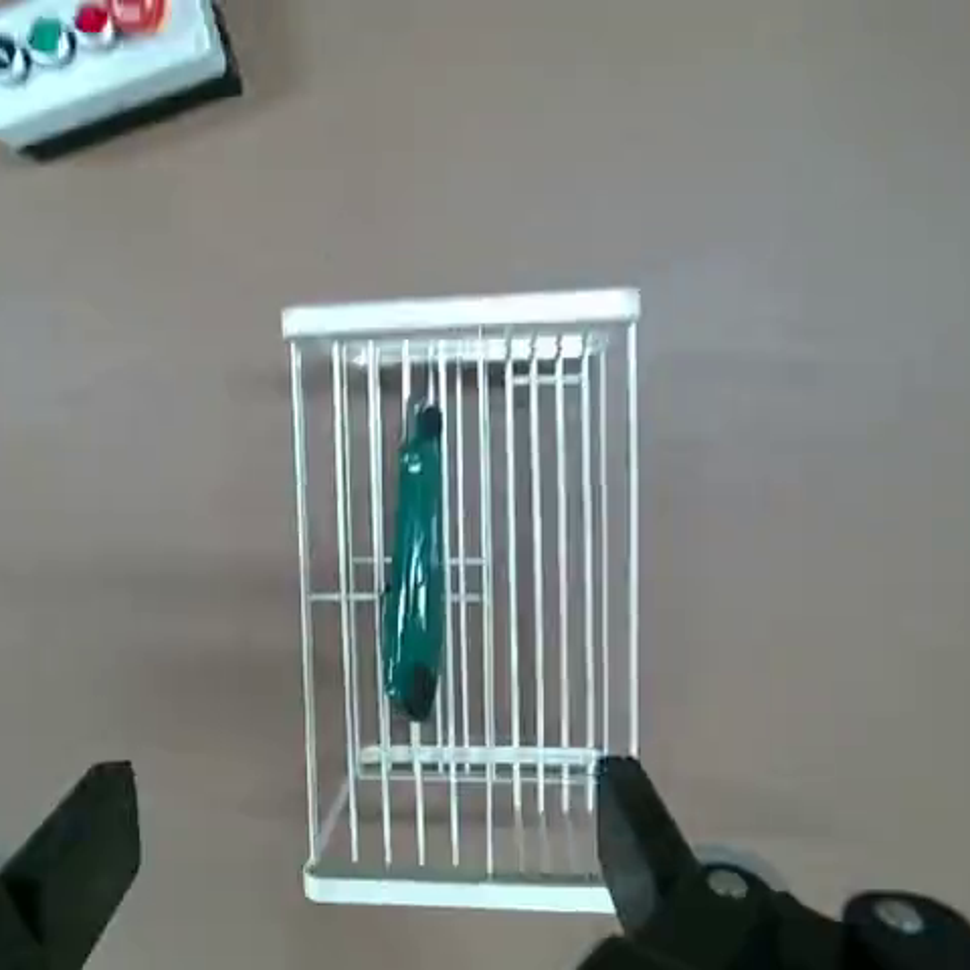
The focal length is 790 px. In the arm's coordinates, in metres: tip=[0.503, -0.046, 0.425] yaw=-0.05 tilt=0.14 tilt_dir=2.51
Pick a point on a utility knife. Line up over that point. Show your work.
Utility knife: at (417, 564)
Going straight down, the gripper lands at: (474, 542)
Offset right in the image ≈ -0.026 m
Offset up in the image ≈ 0.001 m
Image right, in the arm's axes = (cos(yaw), sin(yaw)) = (cos(-0.05), sin(-0.05)) = (0.999, -0.050)
Image up, in the arm's axes = (-sin(yaw), cos(yaw)) = (0.050, 0.999)
Move = offset right × image right + offset up × image up = -0.026 × (0.999, -0.050) + 0.001 × (0.050, 0.999) = (-0.026, 0.002) m
Goal = tip + move = (0.503, -0.046) + (-0.026, 0.002) = (0.477, -0.044) m
Distance to move = √((-0.026)² + 0.002²) = 0.026 m
Lined up already (within 0.02 m)? 0.026 ≥ 0.02, so no
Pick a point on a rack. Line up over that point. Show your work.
Rack: at (615, 524)
Going straight down, the gripper lands at: (474, 542)
Offset right in the image ≈ 0.099 m
Offset up in the image ≈ 0.013 m
Image right, in the arm's axes = (cos(yaw), sin(yaw)) = (cos(-0.05), sin(-0.05)) = (0.999, -0.050)
Image up, in the arm's axes = (-sin(yaw), cos(yaw)) = (0.050, 0.999)
Move = offset right × image right + offset up × image up = 0.099 × (0.999, -0.050) + 0.013 × (0.050, 0.999) = (0.100, 0.008) m
Goal = tip + move = (0.503, -0.046) + (0.100, 0.008) = (0.603, -0.038) m
Distance to move = √(0.100² + 0.008²) = 0.100 m
Lined up already (within 0.02 m)? 0.100 ≥ 0.02, so no
